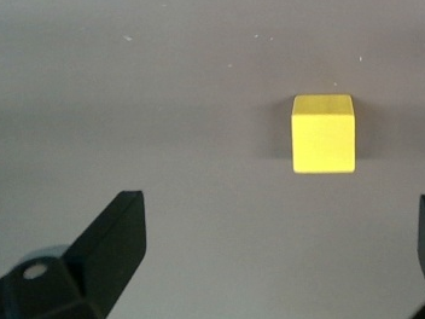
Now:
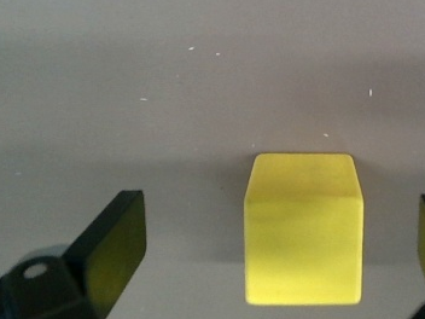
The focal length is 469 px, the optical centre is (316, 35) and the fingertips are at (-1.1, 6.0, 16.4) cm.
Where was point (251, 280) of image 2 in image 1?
[295, 160]
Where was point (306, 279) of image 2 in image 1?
[325, 158]
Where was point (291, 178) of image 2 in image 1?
[315, 107]
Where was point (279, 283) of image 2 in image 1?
[310, 161]
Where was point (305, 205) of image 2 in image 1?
[323, 120]
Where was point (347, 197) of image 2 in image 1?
[346, 115]
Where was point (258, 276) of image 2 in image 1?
[299, 157]
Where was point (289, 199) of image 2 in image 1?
[314, 116]
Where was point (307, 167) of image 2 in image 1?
[324, 101]
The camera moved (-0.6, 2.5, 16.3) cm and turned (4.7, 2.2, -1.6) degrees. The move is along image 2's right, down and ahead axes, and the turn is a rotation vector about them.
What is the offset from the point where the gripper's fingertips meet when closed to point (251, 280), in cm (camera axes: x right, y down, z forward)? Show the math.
Same point in image 1: (295, 160)
Lens distortion: small
With the camera's turn undone = (295, 160) rotated by (-4.7, -2.2, 1.6) degrees = (272, 202)
Parallax in y = 202 - 280 = -78 px
Pixels from centre = 202 - 35 = 167 px
Depth = (focal length * move down - pixels from centre * move ahead) / parallax = (469 * 2.5 - 167 * 16.3) / (-78) = (1172.5 - 2722.1) / (-78) = -1549.6 / (-78) = 19.9 cm
Right of the camera = (x - centre x) * depth / focal length = (251 - 316) * 19.9 / 469 = -2.8 cm
Down from the camera = (y - centre y) * depth / focal length = (280 - 35) * 19.9 / 469 = 10.4 cm
Offset = (right, down, depth) - fingertips = (-2.8, 10.4, 19.9) - (-1.1, 6.0, 16.4) = (-1.7, 4.4, 3.5) cm
Would closing now pinch that exact spot? no
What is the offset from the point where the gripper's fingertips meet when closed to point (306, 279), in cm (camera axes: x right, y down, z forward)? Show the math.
Same point in image 1: (325, 158)
Lens distortion: small
With the camera's turn undone = (325, 158) rotated by (-4.7, -2.2, 1.6) degrees = (303, 200)
Parallax in y = 200 - 279 = -79 px
Pixels from centre = 200 - 35 = 165 px
Depth = (focal length * move down - pixels from centre * move ahead) / parallax = (469 * 2.5 - 165 * 16.3) / (-79) = (1172.5 - 2689.5) / (-79) = -1517 / (-79) = 19.2 cm
Right of the camera = (x - centre x) * depth / focal length = (306 - 316) * 19.2 / 469 = -0.4 cm
Down from the camera = (y - centre y) * depth / focal length = (279 - 35) * 19.2 / 469 = 10.0 cm
Offset = (right, down, depth) - fingertips = (-0.4, 10.0, 19.2) - (-1.1, 6.0, 16.4) = (0.7, 4.0, 2.8) cm
Would closing now pinch that exact spot? no
